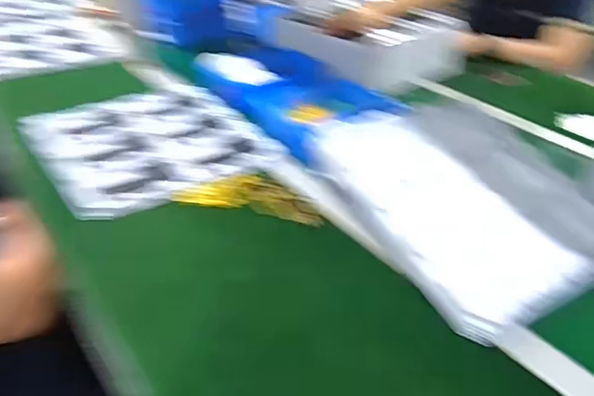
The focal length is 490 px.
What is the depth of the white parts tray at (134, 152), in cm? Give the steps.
Edge pixels: (59, 195), (282, 147)
True size: about 36.3 cm
Size in pixels = sqrt((282 - 59)^2 + (195 - 147)^2) = 228 px
Depth = focal length * true size / size in pixels = 490 * 36.3 / 228 = 78.0 cm
